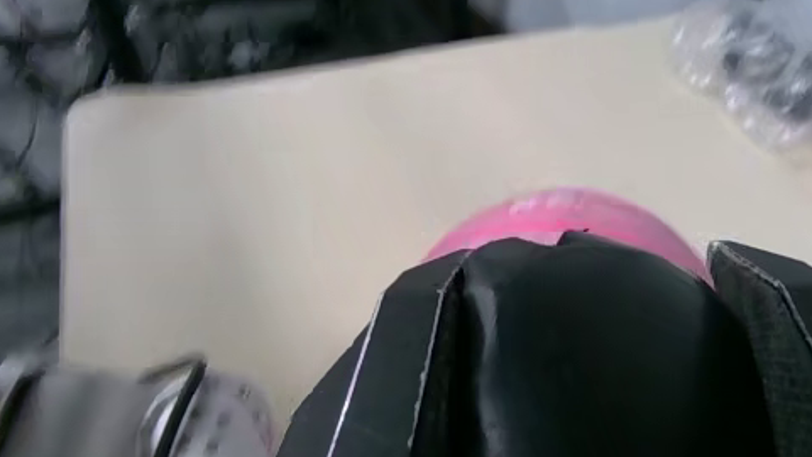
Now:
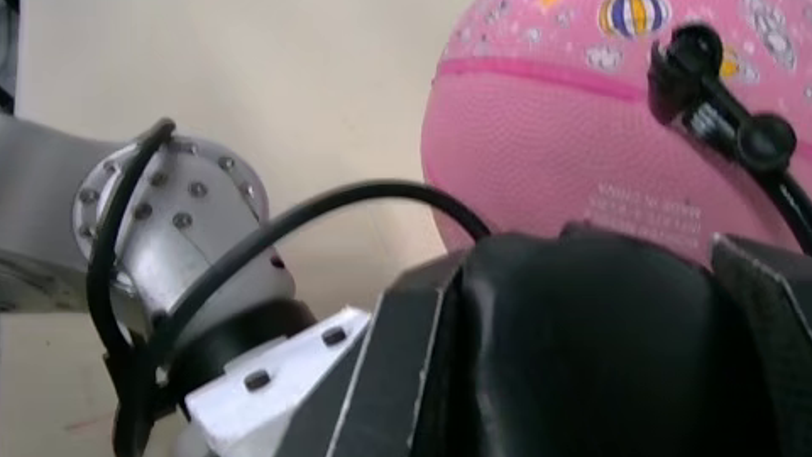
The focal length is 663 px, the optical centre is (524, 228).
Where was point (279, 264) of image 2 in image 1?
out of view
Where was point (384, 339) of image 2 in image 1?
on the gripper
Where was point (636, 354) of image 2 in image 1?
on the gripper
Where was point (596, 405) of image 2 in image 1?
on the gripper
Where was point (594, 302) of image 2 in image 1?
on the gripper
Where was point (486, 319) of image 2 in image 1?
on the gripper
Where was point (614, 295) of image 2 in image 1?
on the gripper
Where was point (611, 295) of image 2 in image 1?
on the gripper
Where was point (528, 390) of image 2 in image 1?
on the gripper
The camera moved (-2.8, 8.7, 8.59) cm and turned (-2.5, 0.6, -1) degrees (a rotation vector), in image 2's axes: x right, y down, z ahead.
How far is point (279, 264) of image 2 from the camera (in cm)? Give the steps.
In image 1: out of view, so can't triangulate
Depth by eye ≈ 22.3 cm
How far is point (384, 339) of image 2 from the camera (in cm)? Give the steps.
In image 1: it moves with the camera, so can't triangulate
Depth by eye ≈ 6.8 cm
